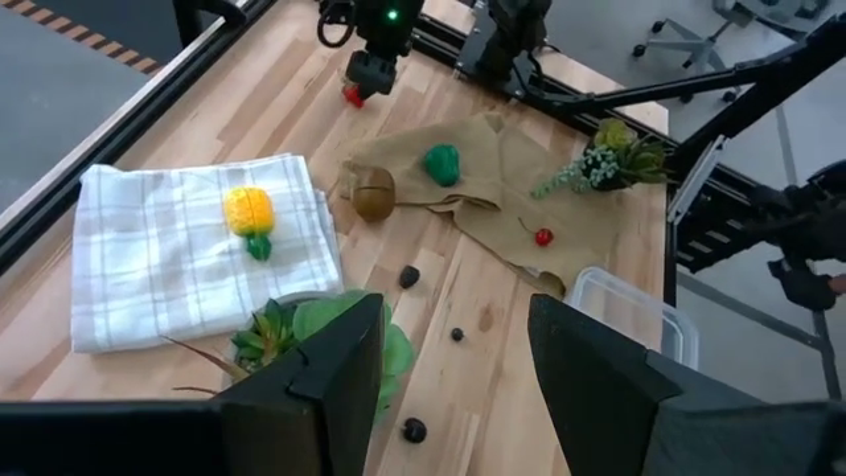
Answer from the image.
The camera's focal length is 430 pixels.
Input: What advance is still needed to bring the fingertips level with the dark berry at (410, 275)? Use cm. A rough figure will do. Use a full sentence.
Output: Along the gripper's pointing direction, the dark berry at (410, 275) lies ahead of the fingertips by 37 cm.
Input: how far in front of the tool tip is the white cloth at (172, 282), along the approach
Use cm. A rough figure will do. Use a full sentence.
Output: The forward distance from the fingertips along the gripper's axis to the white cloth at (172, 282) is 29 cm.
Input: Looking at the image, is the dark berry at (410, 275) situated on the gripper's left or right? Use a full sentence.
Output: To line up with the dark berry at (410, 275), the gripper must shift left.
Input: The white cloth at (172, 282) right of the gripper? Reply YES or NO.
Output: NO
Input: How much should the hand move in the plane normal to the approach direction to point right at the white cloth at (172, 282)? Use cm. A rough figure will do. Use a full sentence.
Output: Move the gripper 26 cm to the left and 13 cm down.
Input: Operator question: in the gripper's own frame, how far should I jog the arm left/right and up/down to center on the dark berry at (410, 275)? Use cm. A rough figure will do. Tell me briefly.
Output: Go 3 cm to the left and 16 cm down.
